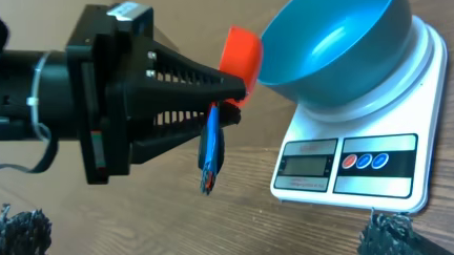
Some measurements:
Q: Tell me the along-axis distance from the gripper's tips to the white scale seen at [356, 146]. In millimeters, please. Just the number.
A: 196
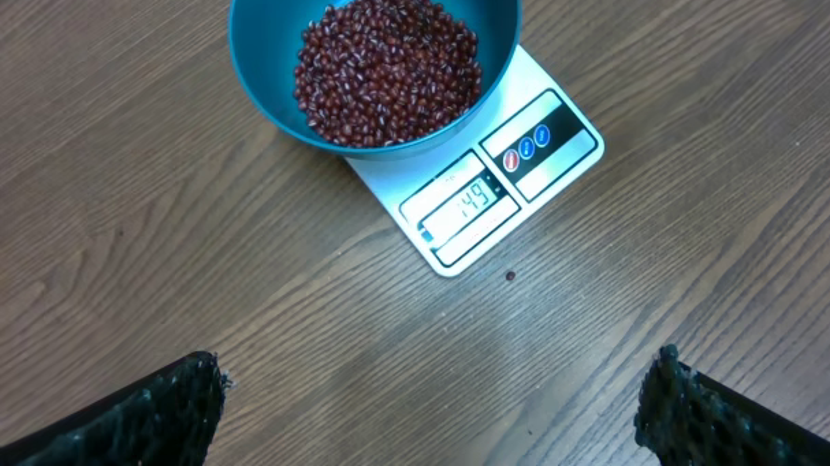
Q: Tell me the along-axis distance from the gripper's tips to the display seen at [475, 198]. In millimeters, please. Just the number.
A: 214
